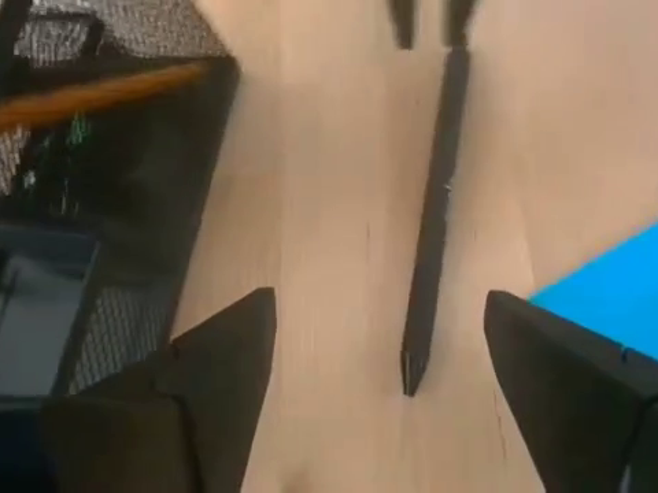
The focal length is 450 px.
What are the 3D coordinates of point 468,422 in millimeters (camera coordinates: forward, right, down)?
(147, 47, 59)

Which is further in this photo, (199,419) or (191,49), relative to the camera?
(191,49)

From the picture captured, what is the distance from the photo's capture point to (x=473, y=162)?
17.4cm

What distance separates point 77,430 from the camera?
0.041 meters

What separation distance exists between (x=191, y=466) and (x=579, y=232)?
5.85 inches

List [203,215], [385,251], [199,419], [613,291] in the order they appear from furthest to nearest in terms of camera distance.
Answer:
1. [203,215]
2. [385,251]
3. [613,291]
4. [199,419]

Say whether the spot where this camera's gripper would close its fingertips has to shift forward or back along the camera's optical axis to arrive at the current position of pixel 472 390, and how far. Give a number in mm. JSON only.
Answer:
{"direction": "forward", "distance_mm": 41}

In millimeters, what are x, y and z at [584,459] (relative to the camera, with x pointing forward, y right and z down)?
(68, 41, 34)

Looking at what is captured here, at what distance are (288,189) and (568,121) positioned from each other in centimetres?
11.6

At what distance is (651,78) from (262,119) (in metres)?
0.162

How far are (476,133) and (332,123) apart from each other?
0.062m

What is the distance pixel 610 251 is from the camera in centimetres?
14.9

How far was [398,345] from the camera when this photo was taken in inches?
6.31

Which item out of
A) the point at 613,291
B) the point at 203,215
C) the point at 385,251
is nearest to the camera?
the point at 613,291

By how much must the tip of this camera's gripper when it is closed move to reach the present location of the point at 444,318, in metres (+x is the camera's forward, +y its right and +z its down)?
(0.050, 0.028, 0.007)

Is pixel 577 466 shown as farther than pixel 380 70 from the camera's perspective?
No

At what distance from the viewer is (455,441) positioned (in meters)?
0.146

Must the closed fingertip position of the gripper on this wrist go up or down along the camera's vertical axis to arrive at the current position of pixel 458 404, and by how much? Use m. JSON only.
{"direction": "down", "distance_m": 0.035}

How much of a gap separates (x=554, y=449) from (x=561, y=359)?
17mm

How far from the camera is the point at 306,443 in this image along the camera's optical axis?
0.518ft

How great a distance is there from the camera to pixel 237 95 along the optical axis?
216 millimetres

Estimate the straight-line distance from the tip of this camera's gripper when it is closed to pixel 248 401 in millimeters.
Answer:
39

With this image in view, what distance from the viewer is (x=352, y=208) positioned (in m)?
0.182

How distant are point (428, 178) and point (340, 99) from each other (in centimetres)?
5.7

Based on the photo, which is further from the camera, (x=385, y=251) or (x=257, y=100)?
(x=257, y=100)

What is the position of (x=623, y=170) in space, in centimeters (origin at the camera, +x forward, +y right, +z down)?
(15.9, 10.9, -2.8)

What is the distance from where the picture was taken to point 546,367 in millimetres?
78
